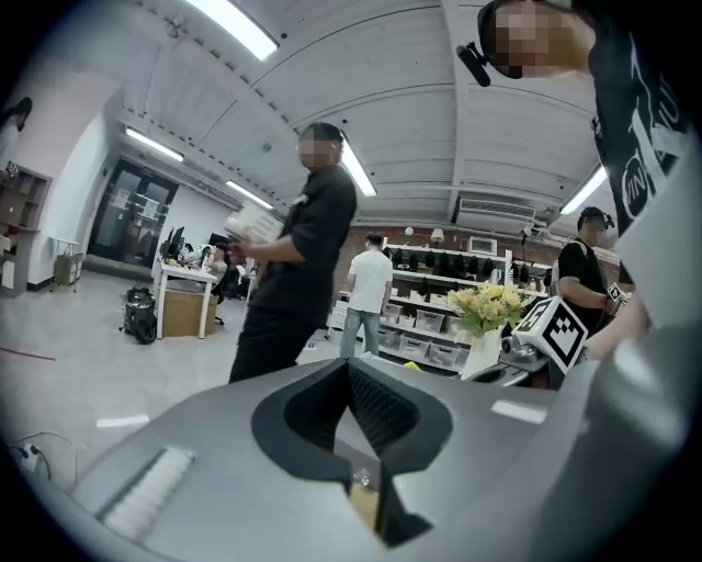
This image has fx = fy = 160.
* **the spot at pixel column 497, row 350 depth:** 30.3 cm
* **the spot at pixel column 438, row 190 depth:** 256.4 cm
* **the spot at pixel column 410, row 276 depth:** 270.6 cm
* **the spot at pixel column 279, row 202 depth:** 427.5 cm
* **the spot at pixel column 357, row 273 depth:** 187.7 cm
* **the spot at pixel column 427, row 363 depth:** 228.8 cm
